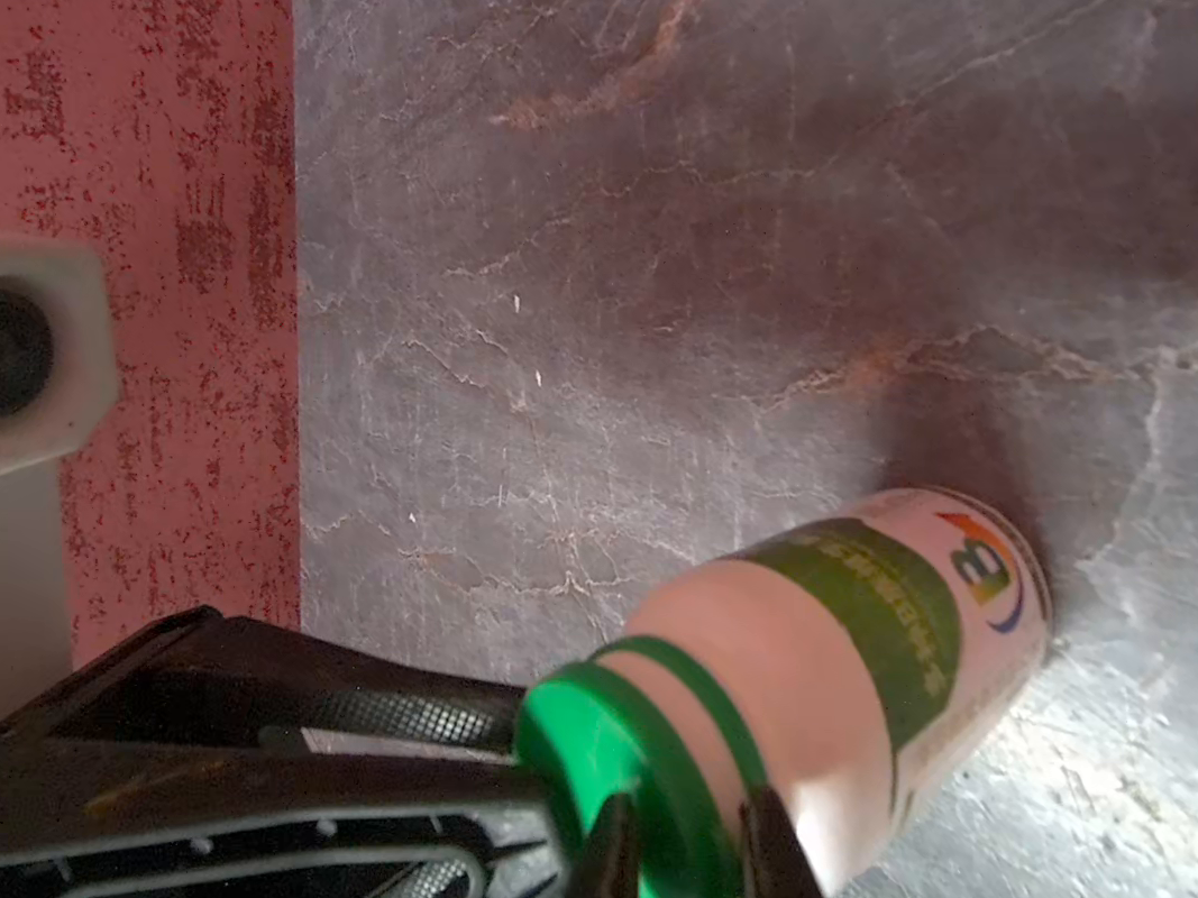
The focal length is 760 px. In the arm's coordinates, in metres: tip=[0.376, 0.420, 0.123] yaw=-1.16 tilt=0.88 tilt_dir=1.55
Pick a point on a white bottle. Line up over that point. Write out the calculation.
White bottle: pixel (821, 669)
Going straight down, the gripper lands at: (669, 843)
Gap right in the image ~ 0.002 m
Gap up in the image ~ 0.012 m
Image right, in the arm's axes = (cos(yaw), sin(yaw)) = (cos(-1.16), sin(-1.16)) = (0.399, -0.917)
Image up, in the arm's axes = (-sin(yaw), cos(yaw)) = (0.917, 0.399)
Move = gap right * image right + gap up * image up = 0.002 * (0.399, -0.917) + 0.012 * (0.917, 0.399) = (0.012, 0.003) m
Goal = tip + move = (0.376, 0.420) + (0.012, 0.003) = (0.388, 0.423) m
Distance to move = sqrt(0.012**2 + 0.003**2) = 0.012 m
Already lined up (within 0.02 m)? 0.012 < 0.02, so yes
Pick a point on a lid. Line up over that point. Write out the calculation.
Lid: pixel (596, 744)
Going straight down, the gripper lands at: (669, 843)
Gap right in the image ~ -0.012 m
Gap up in the image ~ 0.008 m
Image right, in the arm's axes = (cos(yaw), sin(yaw)) = (cos(-1.16), sin(-1.16)) = (0.399, -0.917)
Image up, in the arm's axes = (-sin(yaw), cos(yaw)) = (0.917, 0.399)
Move = gap right * image right + gap up * image up = -0.012 * (0.399, -0.917) + 0.008 * (0.917, 0.399) = (0.003, 0.014) m
Goal = tip + move = (0.376, 0.420) + (0.003, 0.014) = (0.379, 0.434) m
Distance to move = sqrt(0.003**2 + 0.014**2) = 0.014 m
Already lined up (within 0.02 m)? 0.014 < 0.02, so yes
